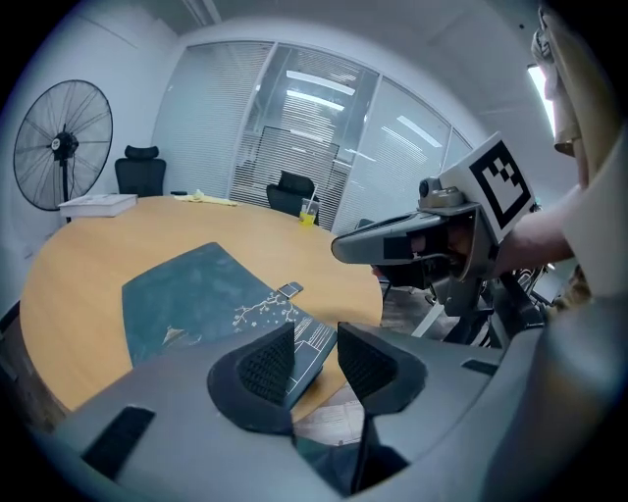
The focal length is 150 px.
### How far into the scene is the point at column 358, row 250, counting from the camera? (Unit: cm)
Looks like 13.2 centimeters.

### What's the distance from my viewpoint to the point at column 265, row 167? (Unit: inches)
Looks like 48.1 inches.

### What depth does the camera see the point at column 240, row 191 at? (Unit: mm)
Close to 1277 millimeters.

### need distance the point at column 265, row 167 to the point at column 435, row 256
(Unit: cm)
Close to 146.5 centimeters.

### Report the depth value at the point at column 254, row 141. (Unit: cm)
Estimated at 111.2 centimeters.

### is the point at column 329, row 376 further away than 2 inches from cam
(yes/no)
Yes.

